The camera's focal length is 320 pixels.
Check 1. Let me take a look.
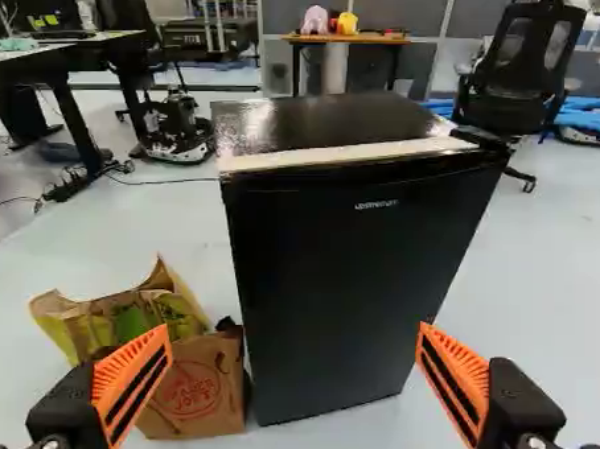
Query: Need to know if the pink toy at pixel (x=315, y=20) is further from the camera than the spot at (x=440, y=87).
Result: No.
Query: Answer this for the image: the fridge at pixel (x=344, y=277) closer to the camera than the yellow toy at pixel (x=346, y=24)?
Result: Yes.
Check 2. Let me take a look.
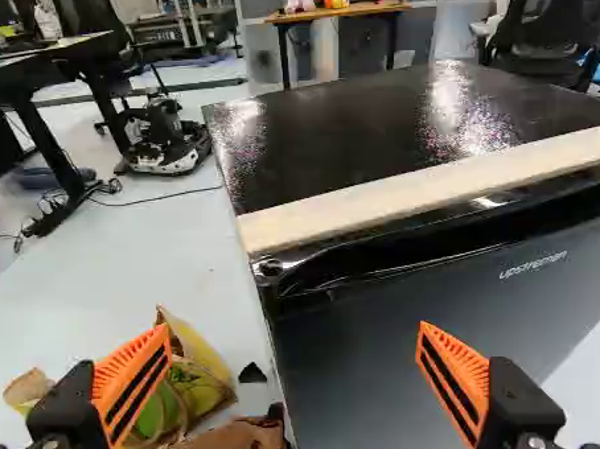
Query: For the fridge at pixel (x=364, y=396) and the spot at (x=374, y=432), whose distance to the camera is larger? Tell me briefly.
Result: I'd go with the spot at (x=374, y=432).
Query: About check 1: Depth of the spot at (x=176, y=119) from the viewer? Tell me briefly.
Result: About 7.6ft from the camera.
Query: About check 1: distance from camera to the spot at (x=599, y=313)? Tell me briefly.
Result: Its depth is about 4.1ft.
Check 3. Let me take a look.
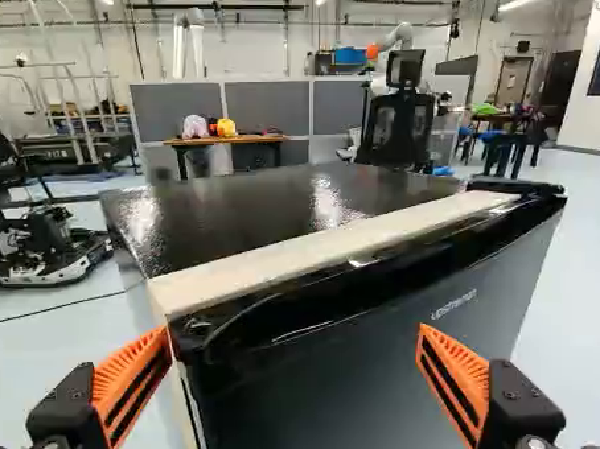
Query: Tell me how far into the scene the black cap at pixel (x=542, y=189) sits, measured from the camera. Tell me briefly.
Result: Estimated at 1.2ft.
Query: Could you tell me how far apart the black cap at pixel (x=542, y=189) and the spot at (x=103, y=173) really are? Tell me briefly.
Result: Somewhere around 18.3ft.
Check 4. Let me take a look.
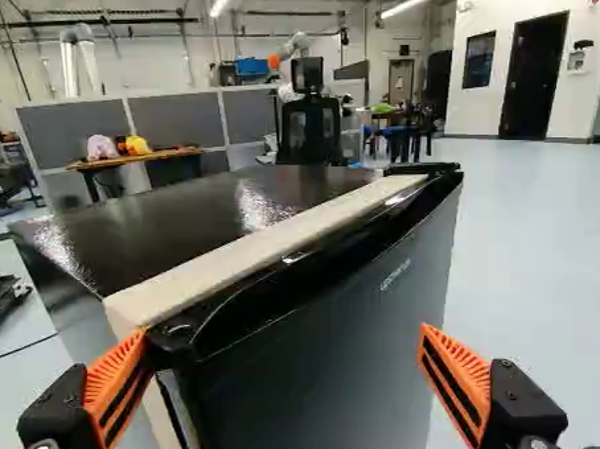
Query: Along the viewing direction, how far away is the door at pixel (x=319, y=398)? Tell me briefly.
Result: Maybe 0.8ft.
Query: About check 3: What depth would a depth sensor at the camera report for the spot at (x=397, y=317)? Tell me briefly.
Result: I'd estimate 0.7ft.
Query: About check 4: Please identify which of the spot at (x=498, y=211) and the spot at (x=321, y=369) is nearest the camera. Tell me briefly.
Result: Pretty sure it's the spot at (x=321, y=369).
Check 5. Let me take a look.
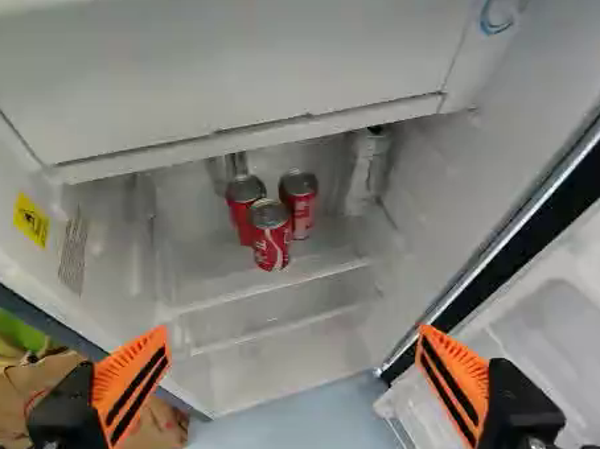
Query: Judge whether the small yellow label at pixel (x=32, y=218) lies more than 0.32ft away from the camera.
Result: Yes.
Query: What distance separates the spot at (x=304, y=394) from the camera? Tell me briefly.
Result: Roughly 2.3ft from the viewpoint.
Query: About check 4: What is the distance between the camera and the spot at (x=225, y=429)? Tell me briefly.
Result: That's 0.5ft.
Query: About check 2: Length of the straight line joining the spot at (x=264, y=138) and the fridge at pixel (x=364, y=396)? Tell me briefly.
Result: Somewhere around 1.0ft.
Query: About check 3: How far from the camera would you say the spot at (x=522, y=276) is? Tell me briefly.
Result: Roughly 1.2ft from the viewpoint.
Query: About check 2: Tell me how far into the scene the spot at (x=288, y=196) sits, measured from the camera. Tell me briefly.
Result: About 0.9ft from the camera.
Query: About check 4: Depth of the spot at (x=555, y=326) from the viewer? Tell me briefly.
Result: 4.1ft or so.
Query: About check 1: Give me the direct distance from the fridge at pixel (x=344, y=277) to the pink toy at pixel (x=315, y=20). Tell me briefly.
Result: roughly 8.5ft
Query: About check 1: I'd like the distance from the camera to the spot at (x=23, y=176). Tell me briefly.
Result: 7.2ft, roughly.
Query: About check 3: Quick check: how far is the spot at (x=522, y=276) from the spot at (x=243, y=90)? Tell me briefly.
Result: Approximately 9.1ft.
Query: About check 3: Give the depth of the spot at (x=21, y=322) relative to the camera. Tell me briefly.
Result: Approximately 4.6ft.
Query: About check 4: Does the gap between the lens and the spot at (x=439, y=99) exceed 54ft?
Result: No.
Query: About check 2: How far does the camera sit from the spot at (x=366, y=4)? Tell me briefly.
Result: Maybe 8.1ft.
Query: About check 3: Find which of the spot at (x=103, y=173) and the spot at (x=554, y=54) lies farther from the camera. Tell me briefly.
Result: I think the spot at (x=554, y=54).
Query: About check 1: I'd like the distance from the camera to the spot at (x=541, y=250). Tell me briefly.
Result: The spot at (x=541, y=250) sits about 5.1ft away.
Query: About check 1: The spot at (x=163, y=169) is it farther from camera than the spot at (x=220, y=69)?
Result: No.
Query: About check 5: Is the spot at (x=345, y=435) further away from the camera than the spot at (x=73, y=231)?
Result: Yes.
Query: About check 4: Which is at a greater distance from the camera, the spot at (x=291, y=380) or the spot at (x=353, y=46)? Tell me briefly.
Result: It would be the spot at (x=353, y=46).
